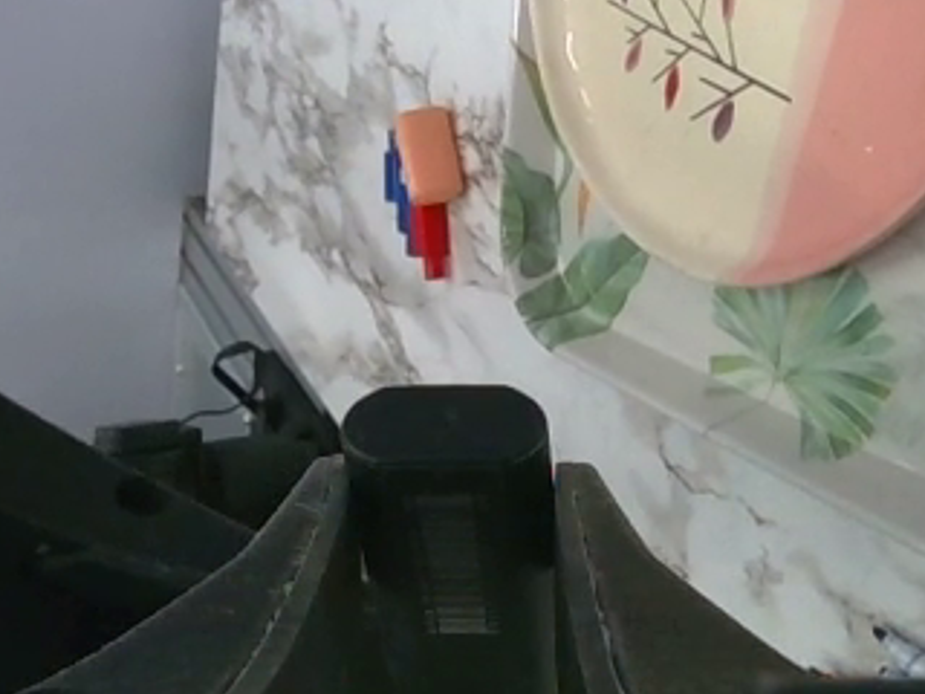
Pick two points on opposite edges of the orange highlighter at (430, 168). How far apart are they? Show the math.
Real size ≈ 6.7 cm
Edge pixels: (420, 107), (447, 261)
Size in the image = sqrt((447 - 420)^2 + (261 - 107)^2) = 156 px
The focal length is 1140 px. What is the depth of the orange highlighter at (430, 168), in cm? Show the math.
Depth = focal length * real size / size in the image = 1140 * 6.7 / 156 = 49.0 cm
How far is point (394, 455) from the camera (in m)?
0.128
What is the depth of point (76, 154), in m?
0.790
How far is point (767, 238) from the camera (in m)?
0.311
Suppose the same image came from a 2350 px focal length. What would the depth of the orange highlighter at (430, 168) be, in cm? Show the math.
Depth = focal length * real size / size in the image = 2350 * 6.7 / 156 = 100.9 cm
